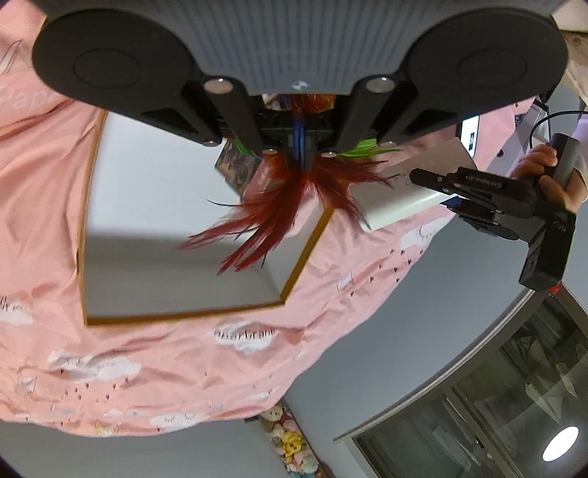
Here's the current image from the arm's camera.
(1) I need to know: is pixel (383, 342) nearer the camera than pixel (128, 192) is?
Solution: No.
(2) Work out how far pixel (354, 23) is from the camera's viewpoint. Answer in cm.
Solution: 4 centimeters.
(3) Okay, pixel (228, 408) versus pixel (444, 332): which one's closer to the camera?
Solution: Pixel (228, 408).
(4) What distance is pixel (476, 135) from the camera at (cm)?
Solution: 35 centimeters.
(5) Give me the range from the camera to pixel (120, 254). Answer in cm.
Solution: 32 centimeters.
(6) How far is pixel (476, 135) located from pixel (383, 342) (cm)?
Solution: 149 centimeters.
